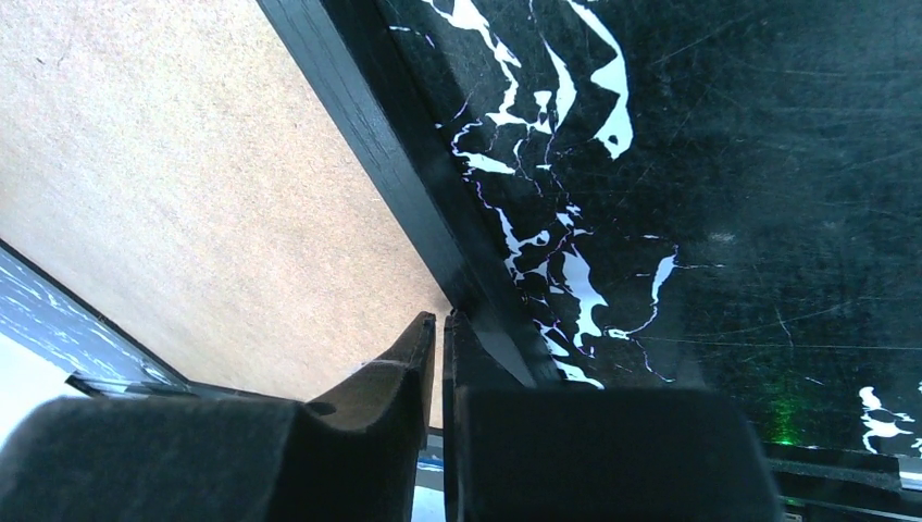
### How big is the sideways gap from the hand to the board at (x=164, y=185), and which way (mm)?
Left by 98 mm

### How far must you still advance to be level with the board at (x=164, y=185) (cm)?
Roughly 5 cm

